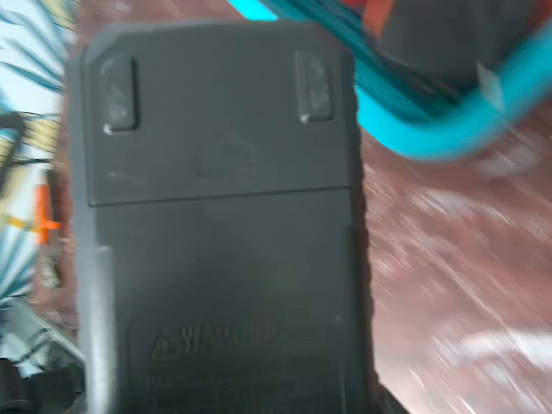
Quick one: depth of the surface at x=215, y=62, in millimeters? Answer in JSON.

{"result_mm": 70}

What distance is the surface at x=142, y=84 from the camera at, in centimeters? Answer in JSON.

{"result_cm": 6.8}

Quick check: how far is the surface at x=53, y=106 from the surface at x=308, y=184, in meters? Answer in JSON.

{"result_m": 0.814}

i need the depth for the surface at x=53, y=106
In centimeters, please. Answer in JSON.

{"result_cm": 69.0}

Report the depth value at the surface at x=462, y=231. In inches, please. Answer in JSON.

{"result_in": 10.3}

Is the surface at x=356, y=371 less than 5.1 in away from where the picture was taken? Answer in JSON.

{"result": true}

